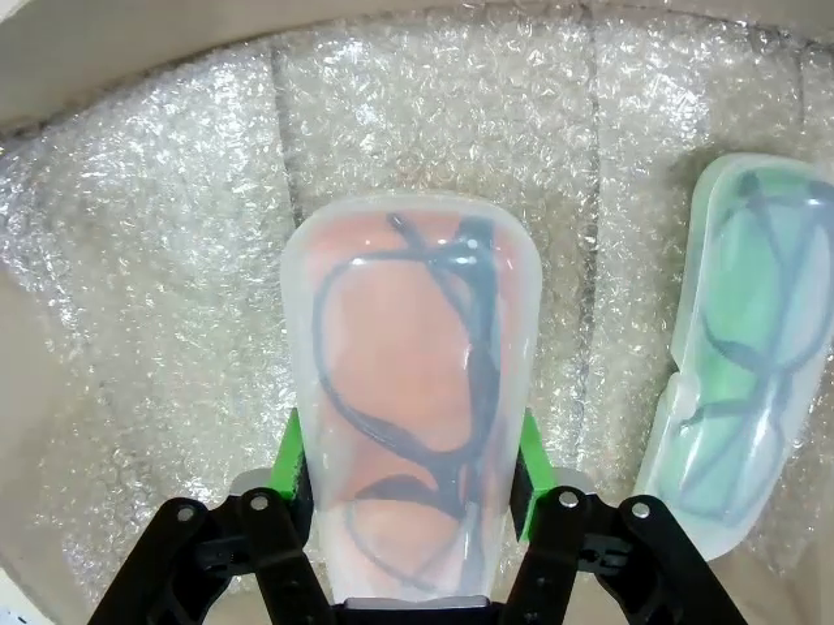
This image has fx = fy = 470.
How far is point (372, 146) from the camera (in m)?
0.137
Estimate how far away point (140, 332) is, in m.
0.172
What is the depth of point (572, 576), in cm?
7.6
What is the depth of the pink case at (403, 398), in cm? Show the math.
Real size ≈ 5.8 cm
Opposite edges: (297, 398), (527, 398)
Size in pixels = 527 − 297 = 230 px
Distance from the camera = focal length × real size / size in pixels = 470 × 5.8 / 230 = 11.9 cm
